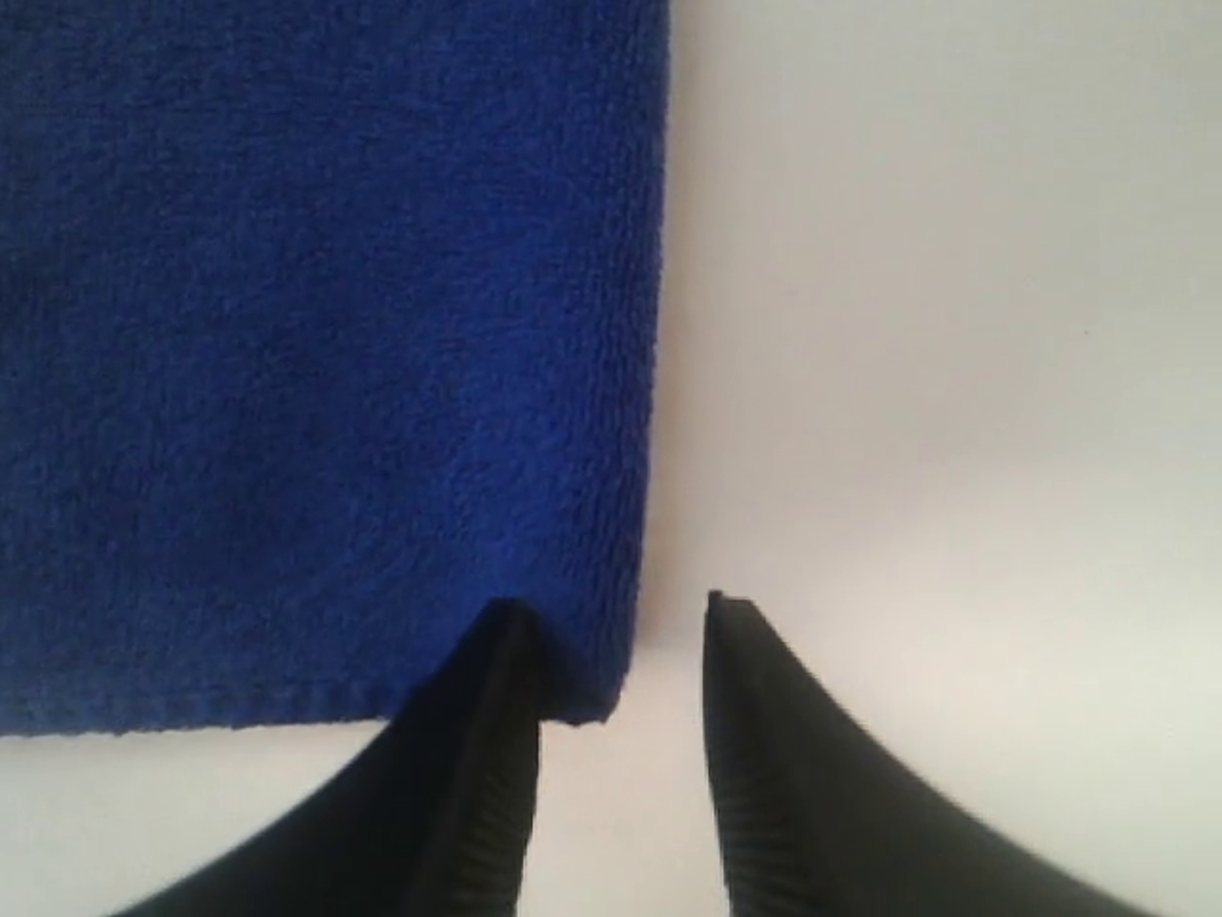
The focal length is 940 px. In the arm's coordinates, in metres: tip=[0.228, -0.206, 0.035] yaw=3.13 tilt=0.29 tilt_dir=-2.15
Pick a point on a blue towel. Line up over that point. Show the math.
Blue towel: pixel (329, 247)
Spot straight below the gripper: (620, 666)
Error right in the image ≈ -0.035 m
Error up in the image ≈ 0.053 m
Image right, in the arm's axes = (cos(yaw), sin(yaw)) = (cos(3.13), sin(3.13)) = (-1.000, 0.012)
Image up, in the arm's axes = (-sin(yaw), cos(yaw)) = (-0.012, -1.000)
Move = error right · image right + error up · image up = -0.035 · (-1.000, 0.012) + 0.053 · (-0.012, -1.000) = (0.034, -0.053) m
New position = tip + move = (0.228, -0.206) + (0.034, -0.053) = (0.262, -0.259) m
Distance to move = √(0.034² + (-0.053)²) = 0.063 m
Lined up before the move (within 0.02 m)? 0.063 ≥ 0.02, so no
